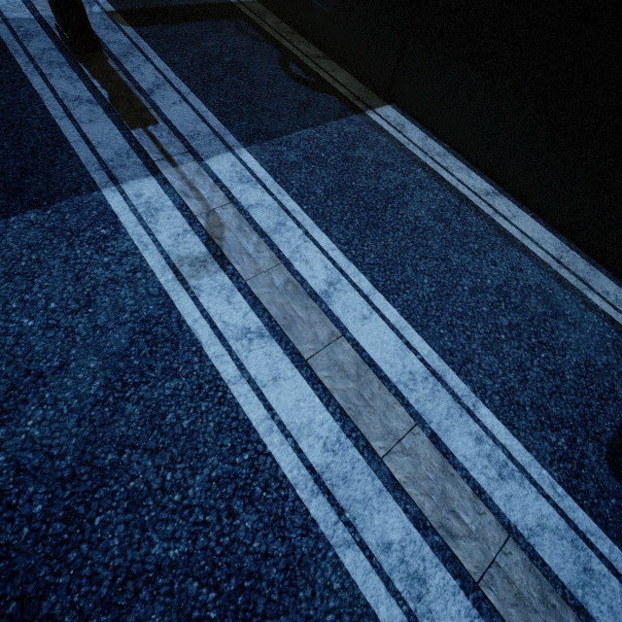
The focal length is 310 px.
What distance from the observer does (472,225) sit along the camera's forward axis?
201 inches

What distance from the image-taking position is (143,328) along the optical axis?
337 centimetres

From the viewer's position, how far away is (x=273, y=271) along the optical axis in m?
3.99

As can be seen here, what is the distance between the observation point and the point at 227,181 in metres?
4.72

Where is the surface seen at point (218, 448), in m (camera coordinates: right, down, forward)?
(-0.87, 1.30, 2.93)

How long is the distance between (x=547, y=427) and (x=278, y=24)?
9.89 metres

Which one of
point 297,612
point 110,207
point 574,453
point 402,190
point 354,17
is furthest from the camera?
point 354,17

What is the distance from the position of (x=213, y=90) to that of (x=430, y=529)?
24.2ft

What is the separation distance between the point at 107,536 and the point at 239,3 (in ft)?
35.9

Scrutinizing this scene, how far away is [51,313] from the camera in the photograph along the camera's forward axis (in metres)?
3.29

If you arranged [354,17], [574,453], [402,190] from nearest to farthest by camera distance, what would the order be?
[574,453] < [402,190] < [354,17]

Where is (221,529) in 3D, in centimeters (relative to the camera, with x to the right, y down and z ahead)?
(-76, 185, 264)

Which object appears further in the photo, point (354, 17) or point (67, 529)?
point (354, 17)

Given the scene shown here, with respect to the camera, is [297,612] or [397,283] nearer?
[297,612]

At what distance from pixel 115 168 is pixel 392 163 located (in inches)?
175

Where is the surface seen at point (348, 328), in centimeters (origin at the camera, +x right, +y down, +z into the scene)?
(46, 21, 382)

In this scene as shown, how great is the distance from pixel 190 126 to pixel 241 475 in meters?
5.30

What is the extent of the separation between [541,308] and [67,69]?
28.5 feet

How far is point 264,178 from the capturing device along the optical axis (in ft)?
15.9

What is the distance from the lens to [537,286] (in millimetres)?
4664

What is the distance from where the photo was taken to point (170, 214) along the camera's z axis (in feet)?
13.8

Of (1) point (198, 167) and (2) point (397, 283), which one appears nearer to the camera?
(2) point (397, 283)

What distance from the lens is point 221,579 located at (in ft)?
8.14
